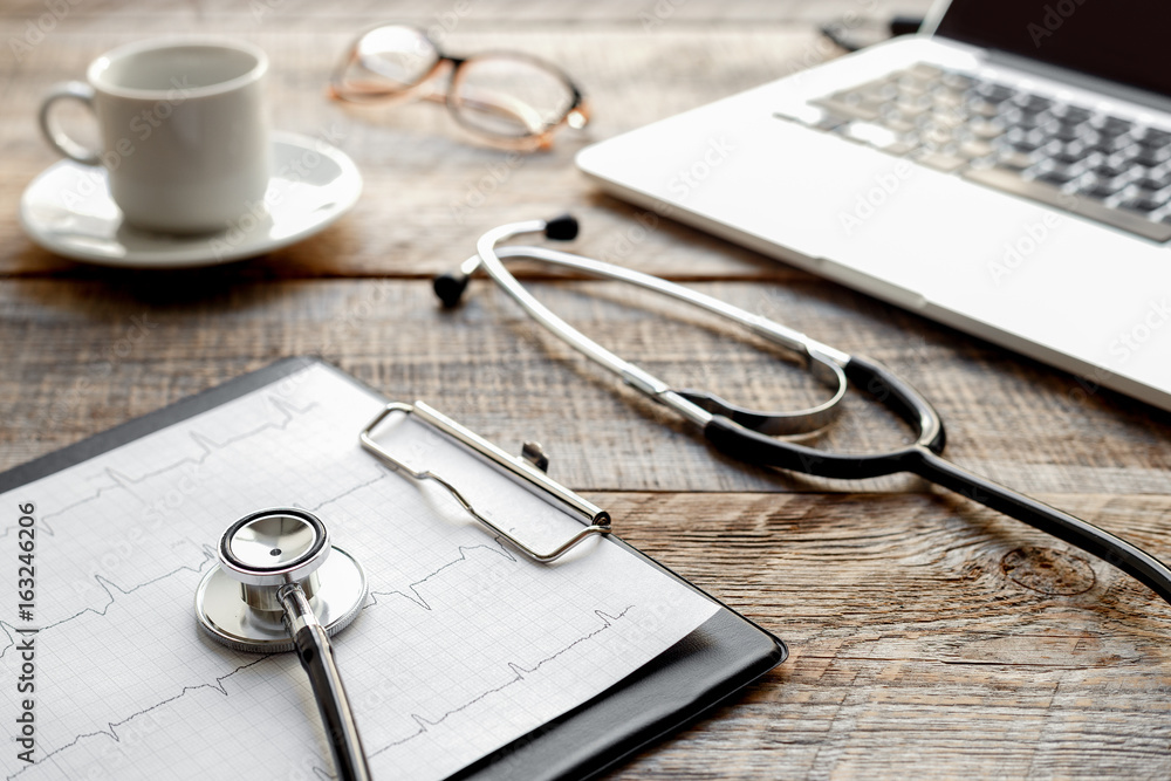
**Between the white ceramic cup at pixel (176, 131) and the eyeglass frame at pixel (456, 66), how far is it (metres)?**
about 0.185 metres

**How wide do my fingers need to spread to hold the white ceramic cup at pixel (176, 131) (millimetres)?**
about 71 millimetres

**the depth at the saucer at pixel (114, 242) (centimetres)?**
about 58.4 centimetres

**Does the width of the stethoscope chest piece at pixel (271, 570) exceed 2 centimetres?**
yes

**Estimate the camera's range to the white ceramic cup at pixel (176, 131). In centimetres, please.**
about 56.6 centimetres

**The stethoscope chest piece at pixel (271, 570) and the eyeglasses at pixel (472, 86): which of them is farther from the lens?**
the eyeglasses

